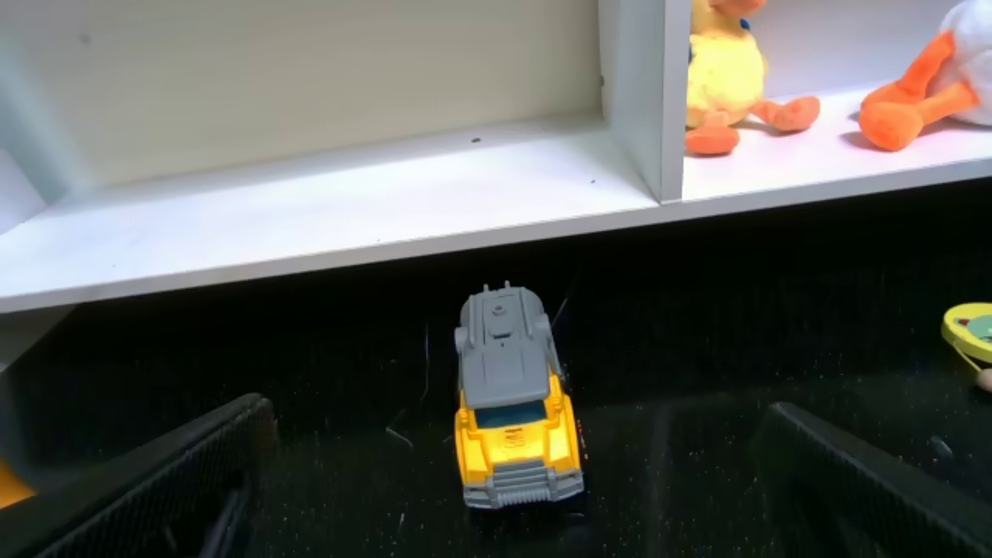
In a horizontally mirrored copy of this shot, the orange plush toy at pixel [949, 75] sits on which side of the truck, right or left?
left
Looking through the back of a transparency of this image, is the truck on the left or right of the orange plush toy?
right
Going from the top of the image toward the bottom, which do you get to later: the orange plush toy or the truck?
the truck
